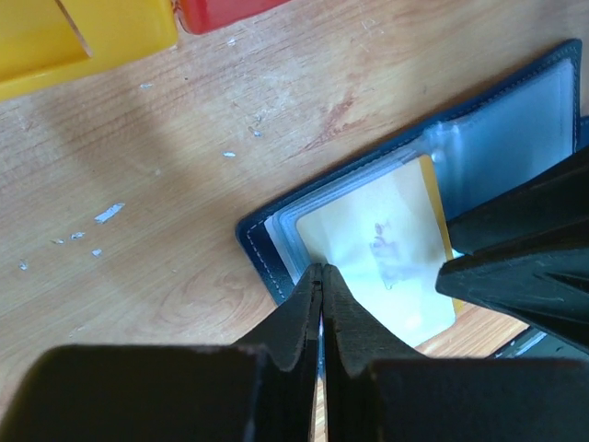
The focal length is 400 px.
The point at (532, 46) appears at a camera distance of 0.150 m.
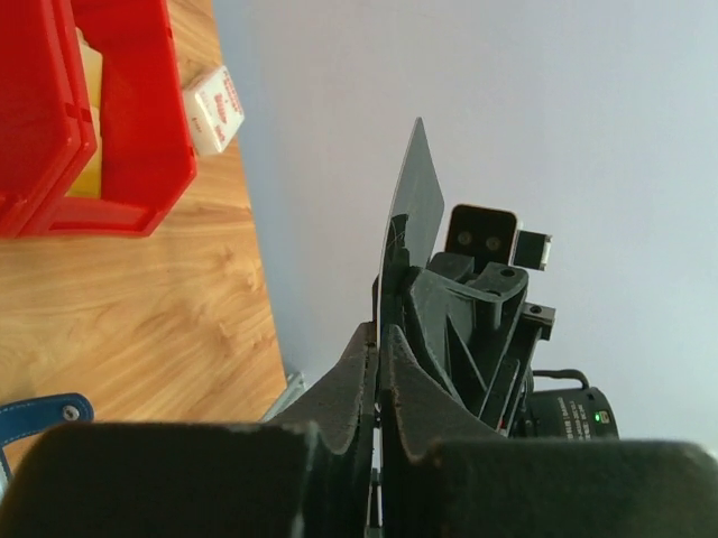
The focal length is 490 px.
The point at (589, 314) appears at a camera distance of 0.679 m.
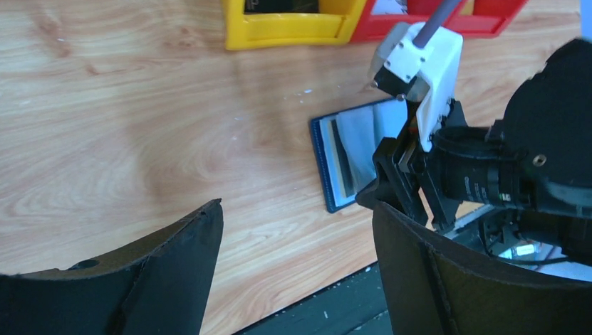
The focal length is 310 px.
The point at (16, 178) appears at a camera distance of 0.218 m.
